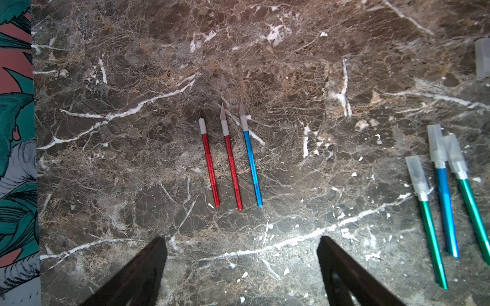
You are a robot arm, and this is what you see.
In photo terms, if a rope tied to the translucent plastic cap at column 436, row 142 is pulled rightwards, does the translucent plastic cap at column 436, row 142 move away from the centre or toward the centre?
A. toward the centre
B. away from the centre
B
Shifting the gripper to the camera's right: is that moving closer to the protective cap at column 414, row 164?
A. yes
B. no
A
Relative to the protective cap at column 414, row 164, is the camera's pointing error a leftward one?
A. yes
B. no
A
